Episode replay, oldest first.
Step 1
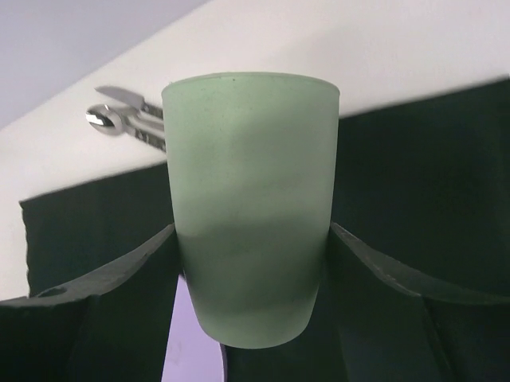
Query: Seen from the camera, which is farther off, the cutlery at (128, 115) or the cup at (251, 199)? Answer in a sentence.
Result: Between the cutlery at (128, 115) and the cup at (251, 199), the object deeper in the scene is the cutlery.
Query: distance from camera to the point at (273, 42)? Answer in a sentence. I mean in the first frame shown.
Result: The point at (273, 42) is at a depth of 32.1 cm.
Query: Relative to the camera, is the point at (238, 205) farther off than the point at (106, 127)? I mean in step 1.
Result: Nope.
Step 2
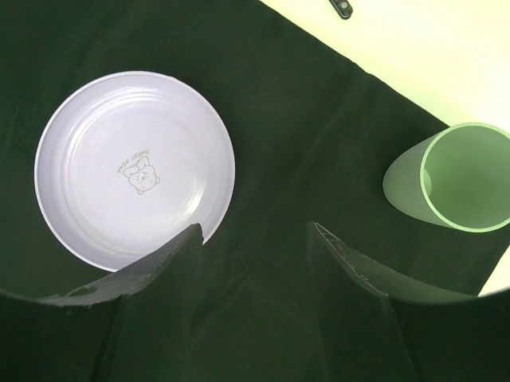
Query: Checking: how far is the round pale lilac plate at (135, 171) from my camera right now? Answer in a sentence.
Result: The round pale lilac plate at (135, 171) lies at roughly 32.4 cm from the camera.
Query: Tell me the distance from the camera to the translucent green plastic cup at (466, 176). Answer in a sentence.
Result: Looking through the camera, the translucent green plastic cup at (466, 176) is about 27.4 cm away.
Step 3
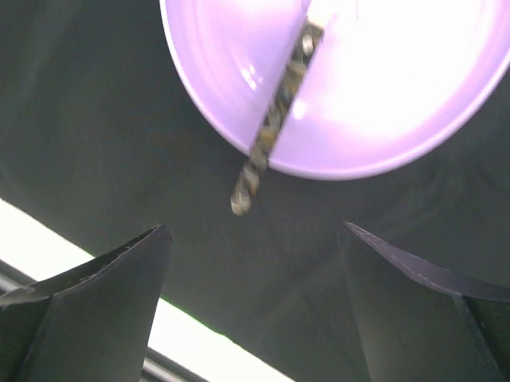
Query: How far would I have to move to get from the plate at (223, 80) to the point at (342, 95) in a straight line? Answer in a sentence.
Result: The segment joining the plate at (223, 80) and the point at (342, 95) has a length of 7.7 cm.
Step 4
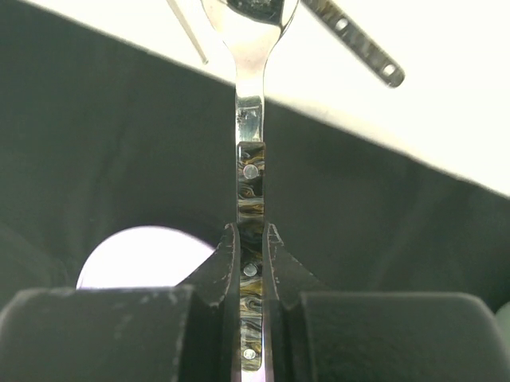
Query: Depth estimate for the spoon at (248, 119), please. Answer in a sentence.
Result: From the lens, the spoon at (248, 119) is about 13.1 cm away.
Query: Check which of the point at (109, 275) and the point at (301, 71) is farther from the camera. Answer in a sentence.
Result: Depth comparison of the point at (109, 275) and the point at (301, 71): the farther is the point at (109, 275).
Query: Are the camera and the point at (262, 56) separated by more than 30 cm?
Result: Nope.
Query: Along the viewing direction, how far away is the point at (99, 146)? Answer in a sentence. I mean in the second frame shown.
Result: The point at (99, 146) lies at roughly 32.4 cm from the camera.
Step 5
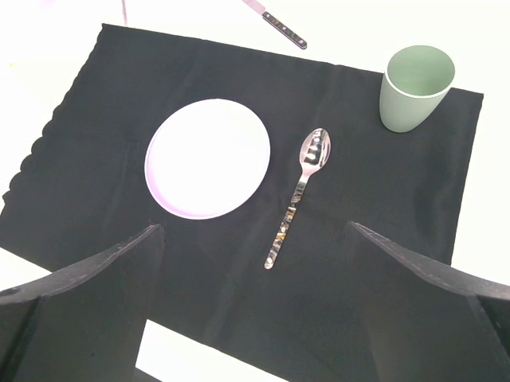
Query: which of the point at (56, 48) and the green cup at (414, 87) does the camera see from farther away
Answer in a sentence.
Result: Comparing the point at (56, 48) with the green cup at (414, 87), the object at greater depth is the point at (56, 48).
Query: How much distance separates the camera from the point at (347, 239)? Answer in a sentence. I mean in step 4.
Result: The point at (347, 239) has a depth from the camera of 23.2 cm.
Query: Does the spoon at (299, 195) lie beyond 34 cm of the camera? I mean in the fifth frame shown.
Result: Yep.
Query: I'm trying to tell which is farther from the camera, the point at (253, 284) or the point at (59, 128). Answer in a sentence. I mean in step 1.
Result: Of the point at (253, 284) and the point at (59, 128), the one with the larger depth is the point at (59, 128).
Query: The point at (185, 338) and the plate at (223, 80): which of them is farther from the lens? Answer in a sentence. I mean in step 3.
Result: Of the pair the point at (185, 338) and the plate at (223, 80), the one farther out is the point at (185, 338).
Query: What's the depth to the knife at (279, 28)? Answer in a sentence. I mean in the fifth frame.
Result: The range from the camera to the knife at (279, 28) is 55.1 cm.
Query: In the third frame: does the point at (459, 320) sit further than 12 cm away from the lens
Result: Nope.
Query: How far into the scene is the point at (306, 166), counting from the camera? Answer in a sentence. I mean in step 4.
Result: The point at (306, 166) lies at roughly 23.6 cm from the camera.
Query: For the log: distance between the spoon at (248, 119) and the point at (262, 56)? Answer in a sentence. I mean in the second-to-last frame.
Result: As the crow flies, the spoon at (248, 119) to the point at (262, 56) is 2.7 cm.
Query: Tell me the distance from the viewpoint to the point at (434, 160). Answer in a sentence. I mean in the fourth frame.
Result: The estimated depth of the point at (434, 160) from the camera is 20.8 cm.
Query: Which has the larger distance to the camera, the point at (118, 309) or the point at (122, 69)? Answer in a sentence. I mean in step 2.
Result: Between the point at (118, 309) and the point at (122, 69), the more distant from the lens is the point at (122, 69).
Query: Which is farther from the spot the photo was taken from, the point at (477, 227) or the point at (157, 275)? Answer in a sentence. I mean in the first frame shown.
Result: Ranking the point at (477, 227) and the point at (157, 275) by depth, the farther comes out as the point at (477, 227).
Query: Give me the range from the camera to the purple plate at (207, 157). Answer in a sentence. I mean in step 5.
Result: The scene depth at the purple plate at (207, 157) is 49.1 cm.
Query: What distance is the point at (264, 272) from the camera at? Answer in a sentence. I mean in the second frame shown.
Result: The estimated depth of the point at (264, 272) from the camera is 31.7 cm.
